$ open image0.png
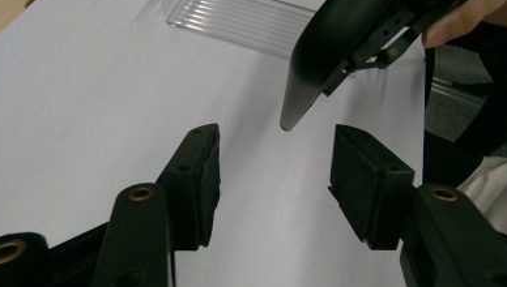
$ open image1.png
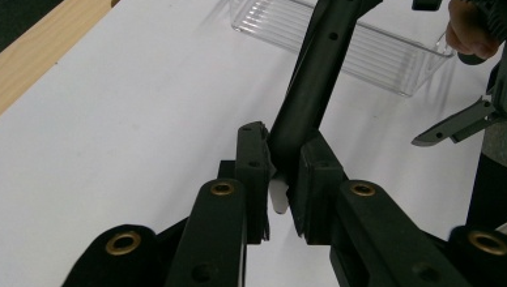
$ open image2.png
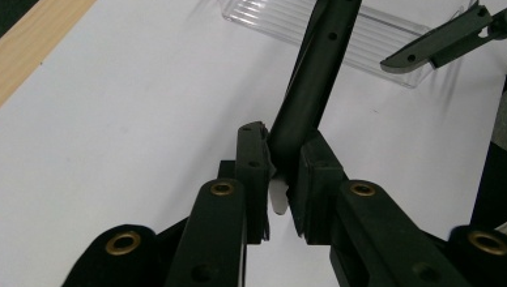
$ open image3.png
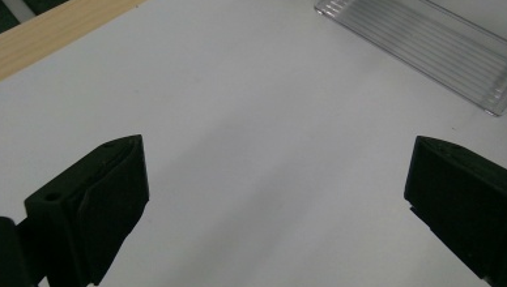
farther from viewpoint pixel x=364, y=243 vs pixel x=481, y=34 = pixel x=481, y=34
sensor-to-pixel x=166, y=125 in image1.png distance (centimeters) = 32.0
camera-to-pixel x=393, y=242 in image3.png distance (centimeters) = 23.6
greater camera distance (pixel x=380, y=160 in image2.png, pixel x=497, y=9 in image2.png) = pixel x=497, y=9 in image2.png
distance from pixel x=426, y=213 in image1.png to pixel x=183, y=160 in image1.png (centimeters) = 25.8
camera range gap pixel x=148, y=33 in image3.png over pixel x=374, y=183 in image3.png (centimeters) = 7.8
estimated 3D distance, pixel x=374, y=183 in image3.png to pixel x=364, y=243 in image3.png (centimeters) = 5.7
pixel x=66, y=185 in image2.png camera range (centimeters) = 28.9
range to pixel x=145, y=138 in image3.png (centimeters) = 27.4
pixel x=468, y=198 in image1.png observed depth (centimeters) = 29.1
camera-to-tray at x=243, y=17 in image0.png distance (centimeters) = 38.2
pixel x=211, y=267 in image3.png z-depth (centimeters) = 22.4
